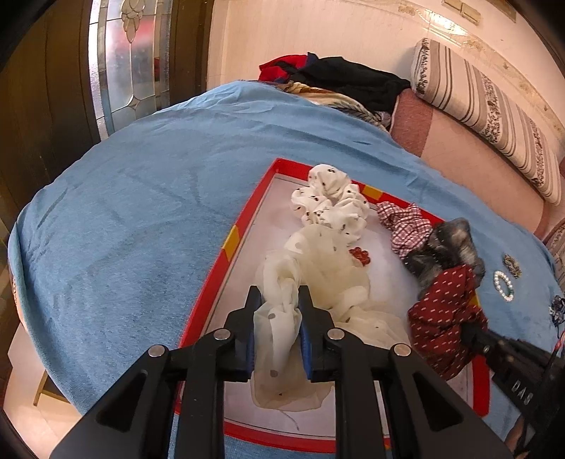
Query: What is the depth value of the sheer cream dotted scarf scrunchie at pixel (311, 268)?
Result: From the look of it, the sheer cream dotted scarf scrunchie at pixel (311, 268) is 12.9 cm from the camera.
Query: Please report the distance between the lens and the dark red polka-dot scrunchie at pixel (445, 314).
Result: Along the camera's viewing axis, the dark red polka-dot scrunchie at pixel (445, 314) is 12.2 cm out.
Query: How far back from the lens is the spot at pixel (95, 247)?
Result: The estimated depth of the spot at pixel (95, 247) from the camera is 15.7 cm.
